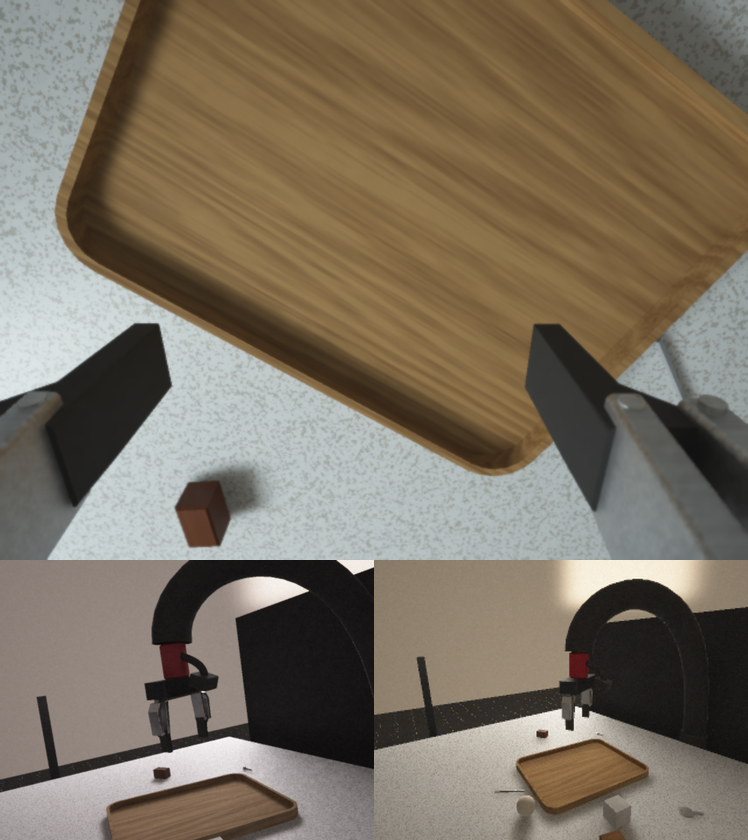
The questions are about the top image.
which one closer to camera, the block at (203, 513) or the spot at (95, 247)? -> The spot at (95, 247).
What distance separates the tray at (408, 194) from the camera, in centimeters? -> 23.1 cm.
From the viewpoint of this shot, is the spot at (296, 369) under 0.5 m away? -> Yes.
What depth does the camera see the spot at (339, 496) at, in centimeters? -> 31.6 cm.
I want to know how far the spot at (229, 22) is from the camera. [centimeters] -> 20.4 cm.
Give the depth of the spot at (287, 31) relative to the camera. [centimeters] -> 20.5 cm.
